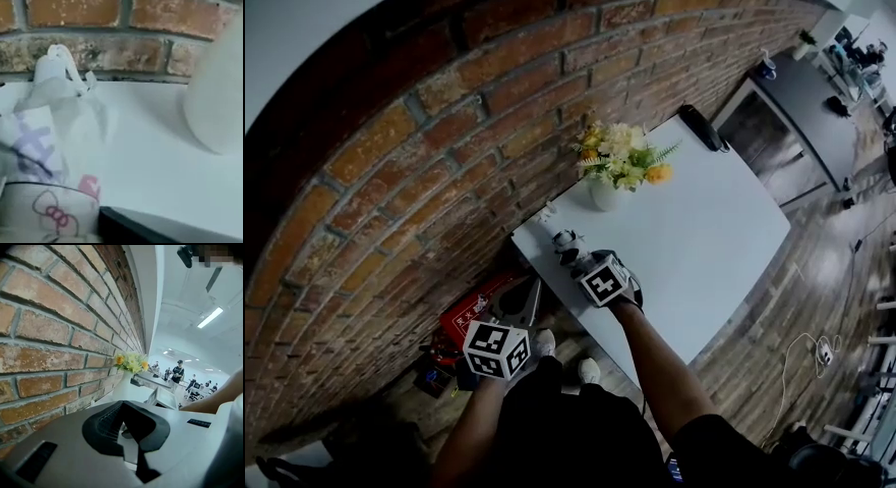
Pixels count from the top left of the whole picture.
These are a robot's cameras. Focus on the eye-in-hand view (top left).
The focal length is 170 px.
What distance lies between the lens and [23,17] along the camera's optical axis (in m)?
0.16

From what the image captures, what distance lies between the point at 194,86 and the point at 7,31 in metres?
0.22

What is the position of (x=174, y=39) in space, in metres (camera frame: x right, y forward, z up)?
(0.073, 0.223, 0.102)

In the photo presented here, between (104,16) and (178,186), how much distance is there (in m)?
0.19

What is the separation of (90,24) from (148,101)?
4.58 inches

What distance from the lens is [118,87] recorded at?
23.7 centimetres

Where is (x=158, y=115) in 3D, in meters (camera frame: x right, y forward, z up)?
(0.044, 0.214, 0.007)

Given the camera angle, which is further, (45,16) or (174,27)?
(174,27)

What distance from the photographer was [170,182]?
157mm

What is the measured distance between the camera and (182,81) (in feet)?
0.90

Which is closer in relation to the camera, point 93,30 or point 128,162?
point 128,162

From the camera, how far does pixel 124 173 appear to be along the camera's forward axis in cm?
15.4

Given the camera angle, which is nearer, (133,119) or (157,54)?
(133,119)

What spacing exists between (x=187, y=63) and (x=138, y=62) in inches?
2.90

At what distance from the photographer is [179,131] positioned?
0.662 feet

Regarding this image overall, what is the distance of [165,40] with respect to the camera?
0.725 feet

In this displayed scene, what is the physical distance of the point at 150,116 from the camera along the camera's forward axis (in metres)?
0.21
